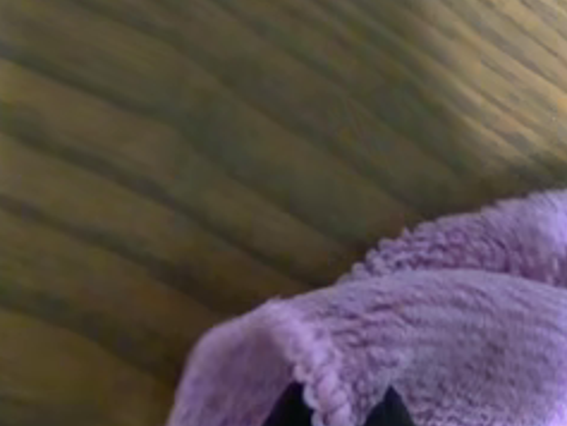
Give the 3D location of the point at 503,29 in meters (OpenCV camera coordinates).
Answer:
(0.046, -0.038, 0.155)

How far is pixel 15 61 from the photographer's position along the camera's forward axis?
10.9cm

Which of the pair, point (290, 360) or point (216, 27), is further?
point (216, 27)

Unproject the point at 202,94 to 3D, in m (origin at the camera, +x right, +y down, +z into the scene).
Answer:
(-0.013, -0.019, 0.123)

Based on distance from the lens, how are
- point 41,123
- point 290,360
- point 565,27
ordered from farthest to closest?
point 565,27 > point 41,123 > point 290,360

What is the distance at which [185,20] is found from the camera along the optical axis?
0.121m

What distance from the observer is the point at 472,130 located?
15.2 cm

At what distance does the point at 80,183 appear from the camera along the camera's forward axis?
4.50 inches

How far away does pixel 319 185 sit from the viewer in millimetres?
135

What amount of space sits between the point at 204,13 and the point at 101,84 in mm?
21

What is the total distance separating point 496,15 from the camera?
154mm

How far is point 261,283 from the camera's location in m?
0.130

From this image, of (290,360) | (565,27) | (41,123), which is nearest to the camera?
(290,360)

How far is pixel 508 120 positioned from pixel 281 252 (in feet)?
0.194

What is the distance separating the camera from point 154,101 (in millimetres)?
119

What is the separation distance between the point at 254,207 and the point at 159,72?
1.05 inches

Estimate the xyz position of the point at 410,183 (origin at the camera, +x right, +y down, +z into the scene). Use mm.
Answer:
(24, -6, 145)

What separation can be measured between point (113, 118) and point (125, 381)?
0.128 ft

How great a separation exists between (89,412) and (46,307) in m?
0.017

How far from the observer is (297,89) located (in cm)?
13.2

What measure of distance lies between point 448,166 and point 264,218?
0.042m

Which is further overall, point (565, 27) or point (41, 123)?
point (565, 27)
